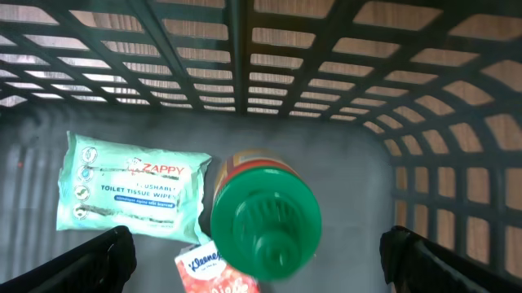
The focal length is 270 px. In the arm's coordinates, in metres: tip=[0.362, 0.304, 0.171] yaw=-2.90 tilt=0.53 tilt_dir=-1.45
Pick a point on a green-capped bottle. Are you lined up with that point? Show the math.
Green-capped bottle: pixel (265, 221)
Going straight down, the gripper lands at: (259, 240)
Gap right in the image ≈ 0.001 m
Gap up in the image ≈ 0.010 m
Image right, in the arm's axes = (cos(yaw), sin(yaw)) = (cos(-2.90), sin(-2.90)) = (-0.971, -0.239)
Image up, in the arm's axes = (-sin(yaw), cos(yaw)) = (0.239, -0.971)
Move = gap right × image right + gap up × image up = 0.001 × (-0.971, -0.239) + 0.010 × (0.239, -0.971) = (0.001, -0.010) m
Target = tip + move = (0.362, 0.304) + (0.001, -0.010) = (0.363, 0.294) m
Length of the move = √(0.001² + (-0.010)²) = 0.010 m
Lined up (within 0.02 m)? 0.010 < 0.02, so yes
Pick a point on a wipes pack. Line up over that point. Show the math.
Wipes pack: pixel (130, 191)
Going straight down, the gripper lands at: (259, 240)
Gap right in the image ≈ -0.096 m
Gap up in the image ≈ 0.005 m
Image right, in the arm's axes = (cos(yaw), sin(yaw)) = (cos(-2.90), sin(-2.90)) = (-0.971, -0.239)
Image up, in the arm's axes = (-sin(yaw), cos(yaw)) = (0.239, -0.971)
Move = gap right × image right + gap up × image up = -0.096 × (-0.971, -0.239) + 0.005 × (0.239, -0.971) = (0.094, 0.018) m
Target = tip + move = (0.362, 0.304) + (0.094, 0.018) = (0.456, 0.322) m
Length of the move = √(0.094² + 0.018²) = 0.096 m
Lined up before the move (within 0.02 m)? 0.096 ≥ 0.02, so no
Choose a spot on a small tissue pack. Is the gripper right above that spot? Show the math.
Small tissue pack: pixel (214, 275)
Going straight down, the gripper lands at: (259, 240)
Gap right in the image ≈ -0.029 m
Gap up in the image ≈ -0.063 m
Image right, in the arm's axes = (cos(yaw), sin(yaw)) = (cos(-2.90), sin(-2.90)) = (-0.971, -0.239)
Image up, in the arm's axes = (-sin(yaw), cos(yaw)) = (0.239, -0.971)
Move = gap right × image right + gap up × image up = -0.029 × (-0.971, -0.239) + (-0.063) × (0.239, -0.971) = (0.013, 0.068) m
Target = tip + move = (0.362, 0.304) + (0.013, 0.068) = (0.375, 0.372) m
Length of the move = √(0.013² + 0.068²) = 0.069 m
Lined up (within 0.02 m)? 0.069 ≥ 0.02, so no
